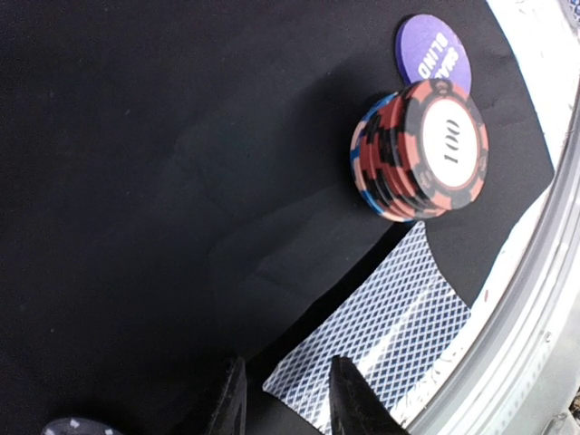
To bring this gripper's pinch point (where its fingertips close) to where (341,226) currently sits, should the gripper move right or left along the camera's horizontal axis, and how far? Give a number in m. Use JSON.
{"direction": "right", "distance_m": 0.018}

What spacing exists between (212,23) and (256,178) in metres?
0.052

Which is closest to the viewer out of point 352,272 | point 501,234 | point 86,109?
point 86,109

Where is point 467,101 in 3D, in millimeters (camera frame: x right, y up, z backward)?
(57, 35, -82)

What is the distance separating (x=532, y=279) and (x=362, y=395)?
201 millimetres

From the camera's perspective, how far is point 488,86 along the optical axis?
13.1 cm

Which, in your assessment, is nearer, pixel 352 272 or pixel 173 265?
pixel 173 265

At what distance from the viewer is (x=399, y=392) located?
0.361 ft

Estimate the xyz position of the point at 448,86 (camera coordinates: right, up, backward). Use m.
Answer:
(0.048, 0.038, -0.078)

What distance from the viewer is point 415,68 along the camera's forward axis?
11.0 cm

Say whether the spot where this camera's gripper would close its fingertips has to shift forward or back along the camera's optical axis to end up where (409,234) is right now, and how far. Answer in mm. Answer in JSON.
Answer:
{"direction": "forward", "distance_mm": 19}

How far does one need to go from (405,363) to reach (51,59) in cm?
16.8

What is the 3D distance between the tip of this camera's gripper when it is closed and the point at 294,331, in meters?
0.014

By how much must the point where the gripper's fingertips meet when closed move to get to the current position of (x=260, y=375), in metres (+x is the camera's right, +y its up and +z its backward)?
(-0.010, -0.004, -0.002)

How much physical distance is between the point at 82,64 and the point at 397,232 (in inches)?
4.79

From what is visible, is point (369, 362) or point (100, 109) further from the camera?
point (369, 362)

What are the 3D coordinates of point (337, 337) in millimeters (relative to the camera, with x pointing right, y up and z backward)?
(18, -44, -104)

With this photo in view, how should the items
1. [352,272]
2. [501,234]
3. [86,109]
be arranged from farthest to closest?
1. [501,234]
2. [352,272]
3. [86,109]

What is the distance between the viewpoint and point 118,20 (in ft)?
0.233

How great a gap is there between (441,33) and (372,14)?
0.039m

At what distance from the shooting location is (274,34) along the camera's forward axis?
90mm

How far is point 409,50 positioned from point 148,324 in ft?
0.455

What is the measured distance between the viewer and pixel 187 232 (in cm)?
8.5

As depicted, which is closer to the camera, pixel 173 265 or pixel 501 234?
pixel 173 265

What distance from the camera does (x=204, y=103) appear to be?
0.084 metres

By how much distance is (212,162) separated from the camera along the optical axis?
8.6 centimetres

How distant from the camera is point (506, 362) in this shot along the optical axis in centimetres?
17.2
